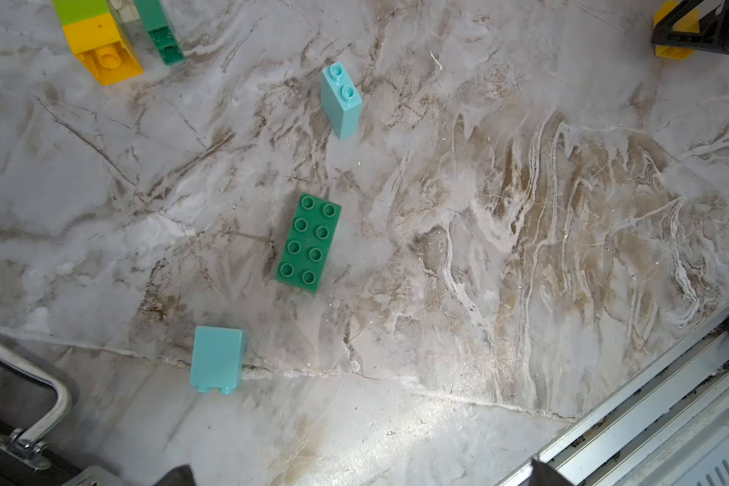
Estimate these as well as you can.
(1) Were the yellow brick at (99, 45) and the little light-blue brick at (341, 101) swapped, would the camera then see the yellow brick at (99, 45) to the right or left of the little light-blue brick at (341, 101)?
Solution: right
(2) In image coordinates where x increases rightward, what sign, negative or positive, does the horizontal displacement from the little light-blue brick at (341, 101) to the yellow brick at (99, 45) have?
Solution: negative
